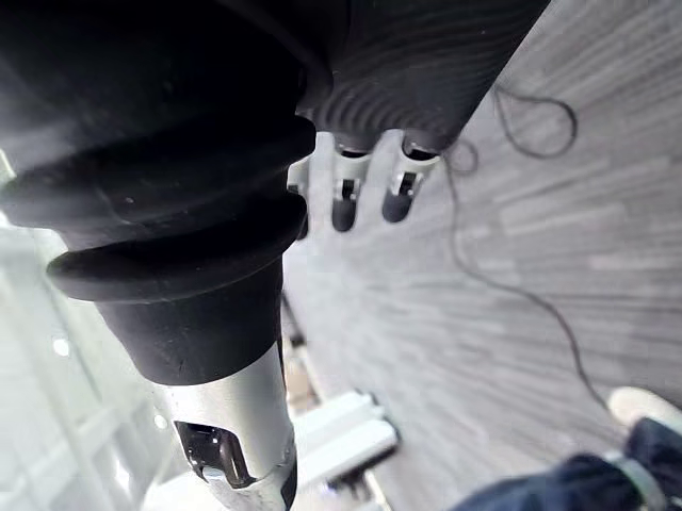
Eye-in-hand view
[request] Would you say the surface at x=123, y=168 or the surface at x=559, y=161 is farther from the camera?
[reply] The surface at x=559, y=161
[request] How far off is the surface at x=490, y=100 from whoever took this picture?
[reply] Roughly 32.1 inches
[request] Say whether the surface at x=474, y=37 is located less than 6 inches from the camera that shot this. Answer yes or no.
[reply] Yes
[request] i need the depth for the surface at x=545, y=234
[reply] Roughly 32.7 inches
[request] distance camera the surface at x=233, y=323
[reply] Roughly 2.4 inches
